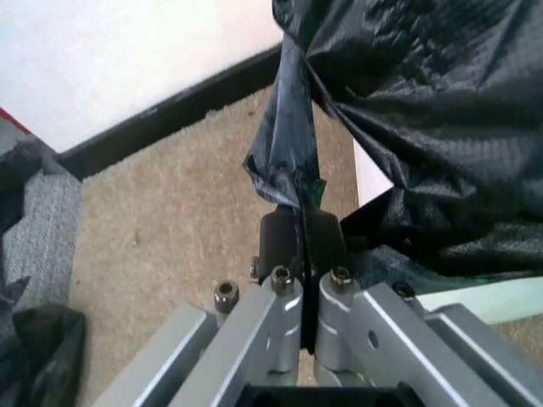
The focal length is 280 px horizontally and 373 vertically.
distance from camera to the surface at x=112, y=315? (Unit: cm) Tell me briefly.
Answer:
Close to 39.4 centimetres.
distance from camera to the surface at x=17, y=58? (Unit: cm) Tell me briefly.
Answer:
Close to 35.5 centimetres.
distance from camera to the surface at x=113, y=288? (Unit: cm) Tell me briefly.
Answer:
Close to 41.1 centimetres.
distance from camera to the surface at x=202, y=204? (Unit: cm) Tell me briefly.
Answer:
Close to 42.3 centimetres.
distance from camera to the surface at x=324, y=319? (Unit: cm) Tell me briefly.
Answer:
Close to 9.0 centimetres.
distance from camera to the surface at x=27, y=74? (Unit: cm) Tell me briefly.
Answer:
Close to 37.3 centimetres.
